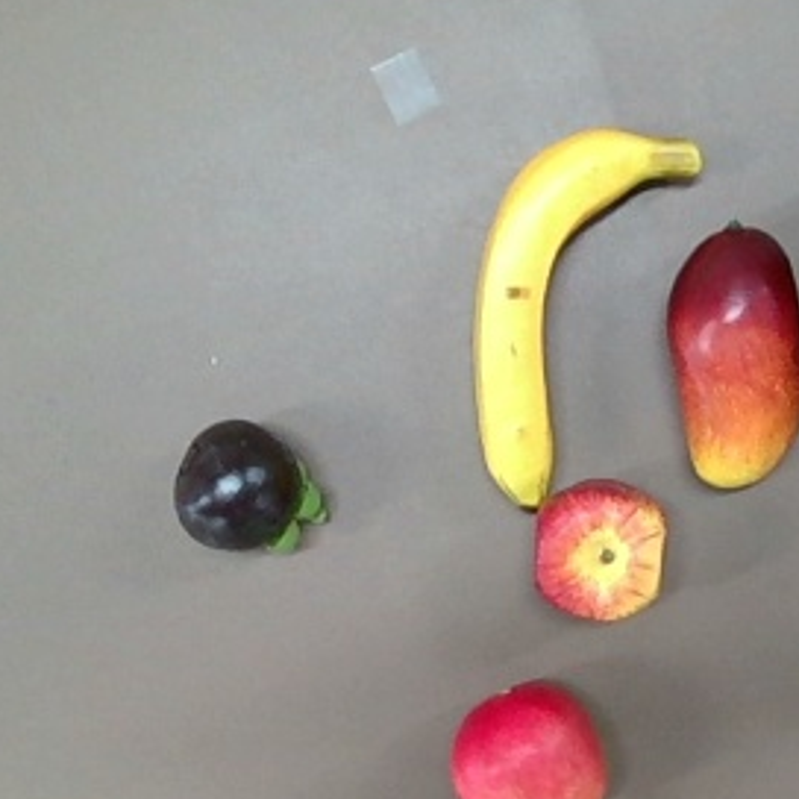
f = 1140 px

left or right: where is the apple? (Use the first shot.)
right

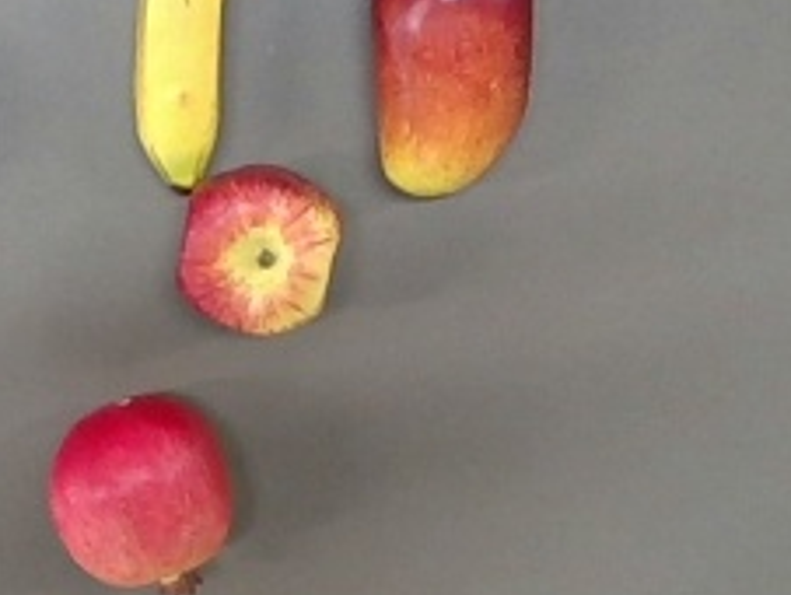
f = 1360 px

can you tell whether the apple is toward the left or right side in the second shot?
left

